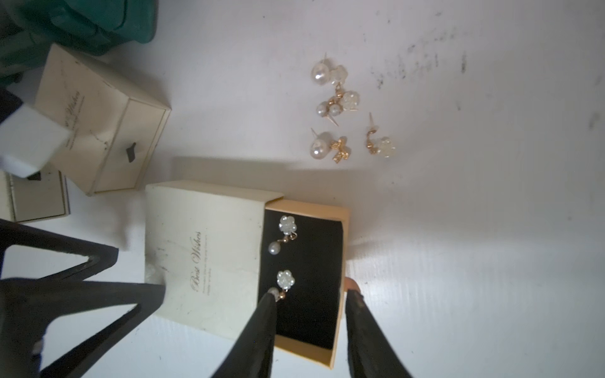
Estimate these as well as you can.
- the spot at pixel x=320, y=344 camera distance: 12.9 cm.
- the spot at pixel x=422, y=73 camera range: 14.0 cm.
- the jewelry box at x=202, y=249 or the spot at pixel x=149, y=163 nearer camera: The jewelry box at x=202, y=249.
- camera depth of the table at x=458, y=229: 14.1 cm.
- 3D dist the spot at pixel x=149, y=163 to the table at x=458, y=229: 25.2 cm.
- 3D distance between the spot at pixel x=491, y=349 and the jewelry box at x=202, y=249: 20.5 cm.
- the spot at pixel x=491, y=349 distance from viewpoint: 14.3 cm.
